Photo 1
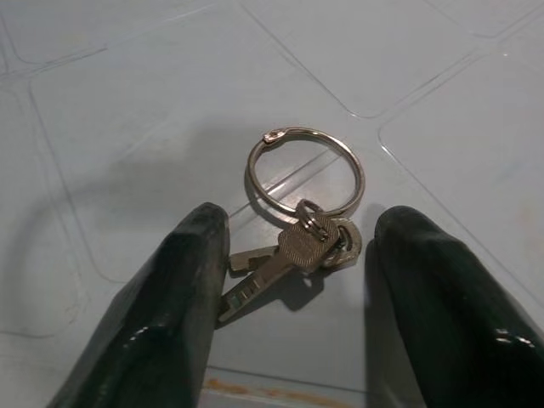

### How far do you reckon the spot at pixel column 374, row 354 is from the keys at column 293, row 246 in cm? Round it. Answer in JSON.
{"answer_cm": 4}

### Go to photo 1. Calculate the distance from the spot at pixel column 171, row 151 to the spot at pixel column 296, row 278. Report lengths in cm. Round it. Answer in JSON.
{"answer_cm": 6}

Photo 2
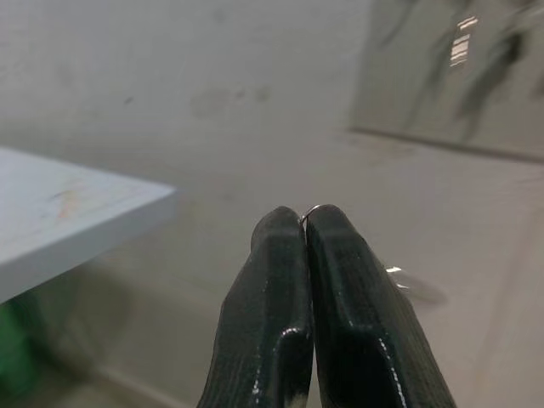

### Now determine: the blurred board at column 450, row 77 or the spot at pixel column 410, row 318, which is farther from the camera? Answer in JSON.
{"answer": "blurred board at column 450, row 77"}

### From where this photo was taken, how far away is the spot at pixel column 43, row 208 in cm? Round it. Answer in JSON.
{"answer_cm": 42}

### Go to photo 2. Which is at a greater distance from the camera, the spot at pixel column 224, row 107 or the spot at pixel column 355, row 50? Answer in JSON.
{"answer": "spot at pixel column 224, row 107"}

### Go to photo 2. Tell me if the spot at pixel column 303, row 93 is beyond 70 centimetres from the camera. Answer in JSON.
{"answer": false}

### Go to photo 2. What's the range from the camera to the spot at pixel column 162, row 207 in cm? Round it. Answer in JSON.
{"answer_cm": 52}

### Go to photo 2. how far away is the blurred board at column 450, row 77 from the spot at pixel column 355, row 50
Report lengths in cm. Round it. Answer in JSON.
{"answer_cm": 13}

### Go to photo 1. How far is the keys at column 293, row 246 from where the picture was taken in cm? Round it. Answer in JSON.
{"answer_cm": 9}

